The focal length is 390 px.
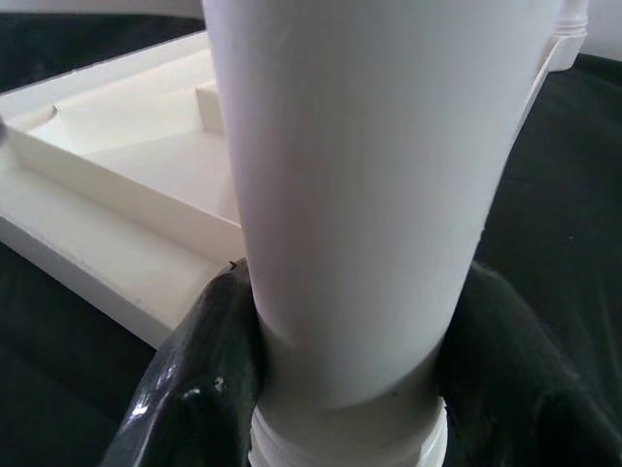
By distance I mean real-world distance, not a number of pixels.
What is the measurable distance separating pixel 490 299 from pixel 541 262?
150 millimetres

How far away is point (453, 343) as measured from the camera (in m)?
0.064

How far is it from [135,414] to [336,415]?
0.033 m

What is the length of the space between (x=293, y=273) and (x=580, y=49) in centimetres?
46.2

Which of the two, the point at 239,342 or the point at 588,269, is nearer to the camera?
the point at 239,342

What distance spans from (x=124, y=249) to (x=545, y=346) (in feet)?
0.605

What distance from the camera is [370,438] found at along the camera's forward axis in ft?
0.233

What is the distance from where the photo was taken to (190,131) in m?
0.323

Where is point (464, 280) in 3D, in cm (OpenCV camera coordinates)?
(2.5, 0.9, 6.3)

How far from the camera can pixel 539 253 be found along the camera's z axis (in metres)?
0.192

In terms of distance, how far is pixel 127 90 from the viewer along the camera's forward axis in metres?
0.290

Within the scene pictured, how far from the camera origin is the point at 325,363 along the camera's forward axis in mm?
62

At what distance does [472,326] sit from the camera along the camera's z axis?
0.200ft

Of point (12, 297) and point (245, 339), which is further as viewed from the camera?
point (12, 297)

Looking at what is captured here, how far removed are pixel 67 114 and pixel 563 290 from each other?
31.3 cm

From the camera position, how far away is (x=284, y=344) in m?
0.063

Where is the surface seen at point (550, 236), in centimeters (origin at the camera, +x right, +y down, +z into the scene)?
(12.4, 0.5, 20.1)

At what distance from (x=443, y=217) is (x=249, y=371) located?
38mm

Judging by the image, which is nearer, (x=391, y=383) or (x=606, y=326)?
(x=391, y=383)

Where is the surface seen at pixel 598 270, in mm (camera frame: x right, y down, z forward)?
(138, 21, 187)

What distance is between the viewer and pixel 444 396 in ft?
0.221
